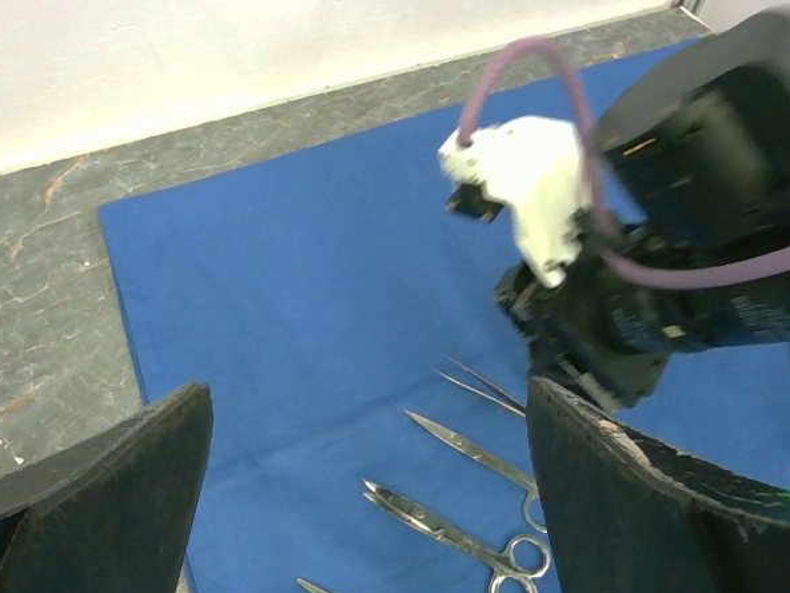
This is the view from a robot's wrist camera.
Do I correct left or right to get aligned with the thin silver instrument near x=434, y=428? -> Right
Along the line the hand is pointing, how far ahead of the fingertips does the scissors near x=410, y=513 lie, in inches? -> Approximately 2.8 inches
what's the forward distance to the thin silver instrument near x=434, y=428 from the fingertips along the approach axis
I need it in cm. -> Approximately 13.4 centimeters
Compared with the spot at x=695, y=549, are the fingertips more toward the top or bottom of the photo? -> Top
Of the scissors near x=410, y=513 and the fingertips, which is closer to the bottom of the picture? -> The scissors near x=410, y=513
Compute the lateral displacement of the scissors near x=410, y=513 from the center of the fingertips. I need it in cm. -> 2.7 centimeters right
